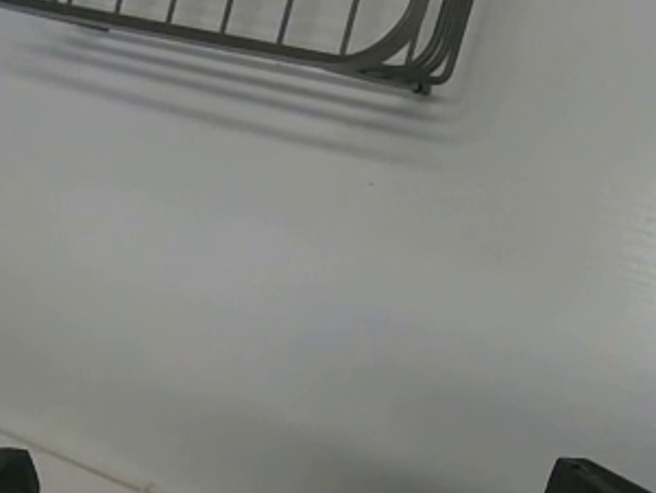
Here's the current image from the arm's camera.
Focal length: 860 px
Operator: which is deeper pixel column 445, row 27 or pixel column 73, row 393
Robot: pixel column 73, row 393
